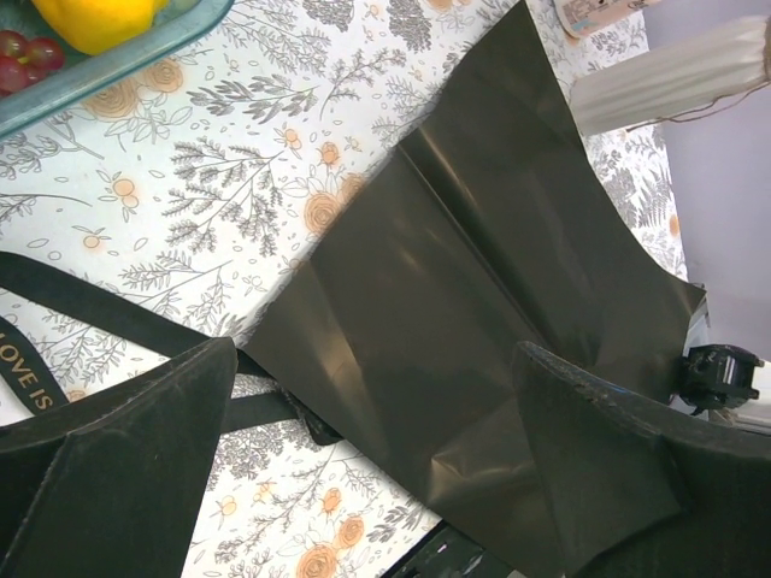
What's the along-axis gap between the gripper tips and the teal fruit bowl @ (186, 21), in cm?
I'd say 20 cm.
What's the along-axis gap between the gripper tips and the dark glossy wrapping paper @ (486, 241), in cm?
I'd say 30 cm.
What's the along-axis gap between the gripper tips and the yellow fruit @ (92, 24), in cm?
I'd say 20 cm.
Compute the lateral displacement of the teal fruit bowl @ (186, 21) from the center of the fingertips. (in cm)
It's 11 cm to the left.
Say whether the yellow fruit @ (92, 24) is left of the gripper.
yes
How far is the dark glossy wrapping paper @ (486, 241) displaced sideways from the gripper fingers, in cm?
Just about 12 cm to the right.
